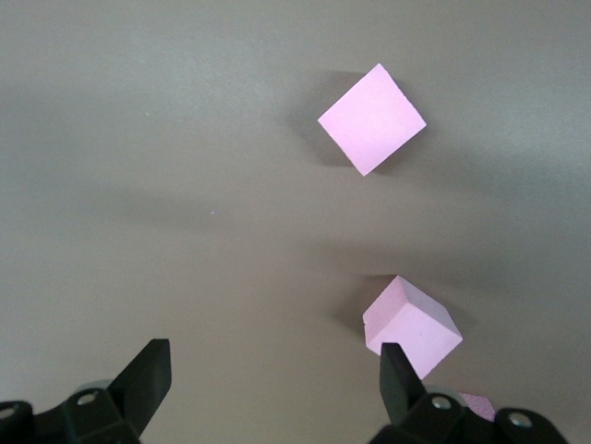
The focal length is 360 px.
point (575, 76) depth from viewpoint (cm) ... 30.5
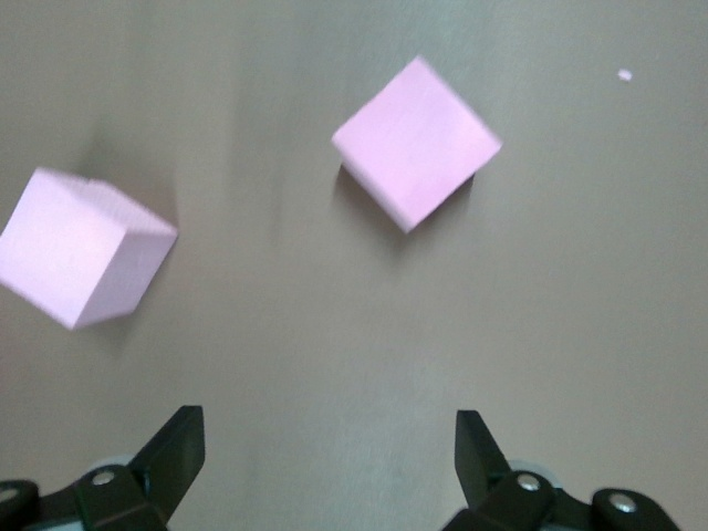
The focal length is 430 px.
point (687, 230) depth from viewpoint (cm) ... 26.6
